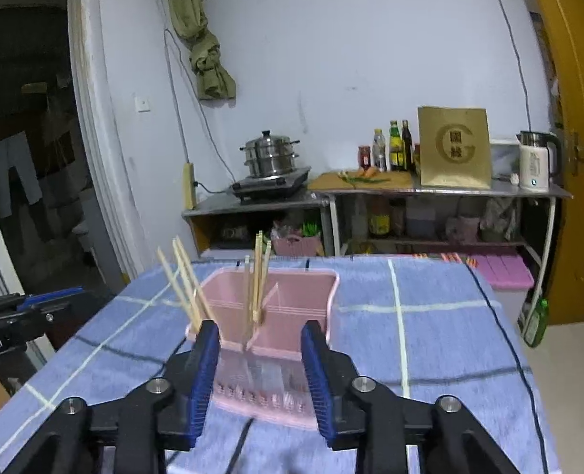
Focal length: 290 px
Q1. What depth does the camera see pixel (376,405) at? In feet, please. Number only.
A1. 0.2

Q2. Find the depth of pixel (38,143). In feet, please. Number only.
A2. 6.6

Q3. Pixel (242,126) nearer to the lens than pixel (119,248)? Reply YES or NO.
A3. NO.

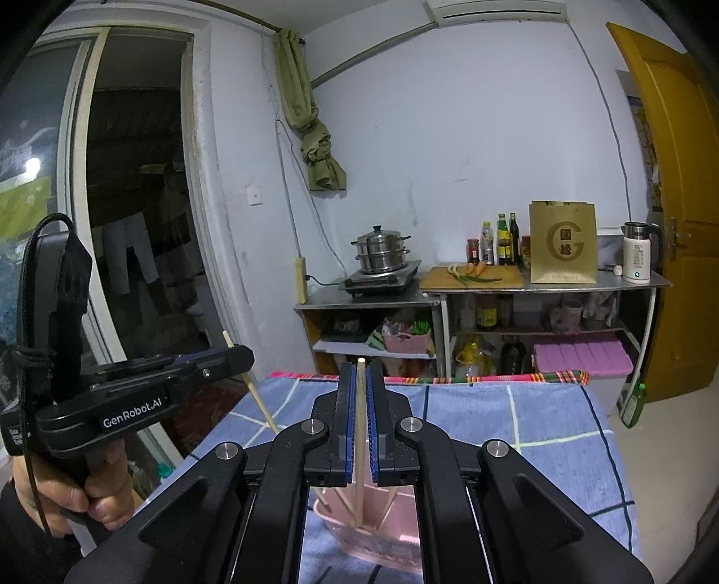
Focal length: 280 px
Q4. What depth does the camera see pixel (330,150) at? In feet, please. Number only.
A4. 5.1

Q5. Find the depth of pixel (560,448). In feet, please. Number only.
A5. 1.0

Q6. Pixel (176,134) nearer to the lens than pixel (301,119)? Reply YES or NO.
A6. NO.

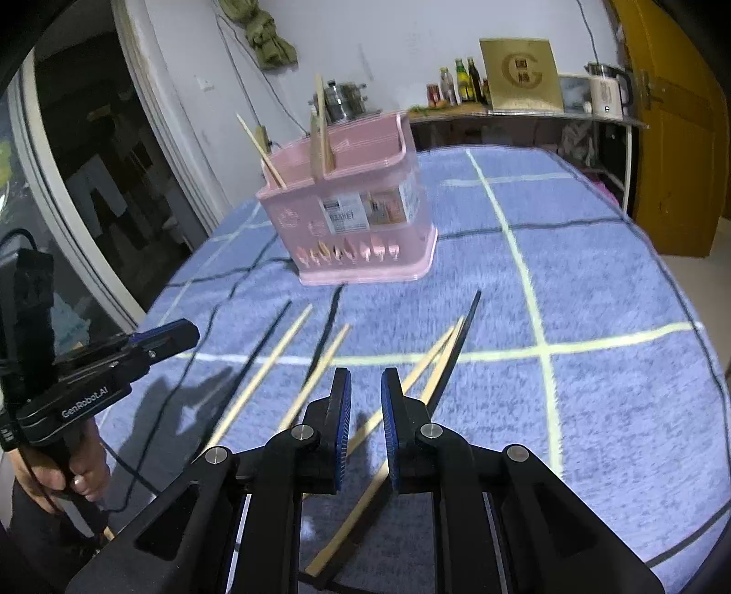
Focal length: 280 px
Q7. What depth does the camera see pixel (280,132) at? In feet, please. Number only.
A7. 4.4

Q8. Find the depth of pixel (210,348). In feet, please. Number only.
A8. 0.9

Q9. Pixel (584,372) nearer to the lens than pixel (562,170)? Reply YES or NO.
A9. YES.

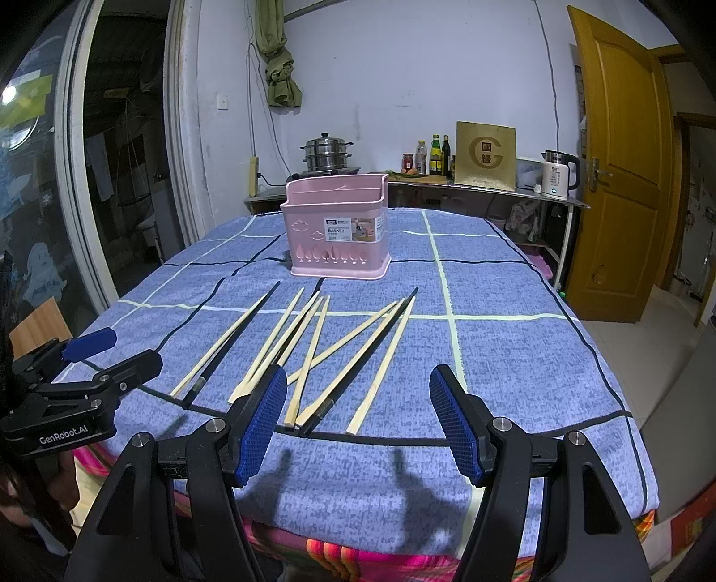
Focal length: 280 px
Q10. What depth does the camera see pixel (304,496) at? In feet, please. Number only.
A10. 0.4

Q11. Find the depth of pixel (147,165). In feet, please. Number only.
A11. 6.9

Q12. Pixel (467,233) nearer to the lens than pixel (273,492)? Reply YES or NO.
A12. NO.

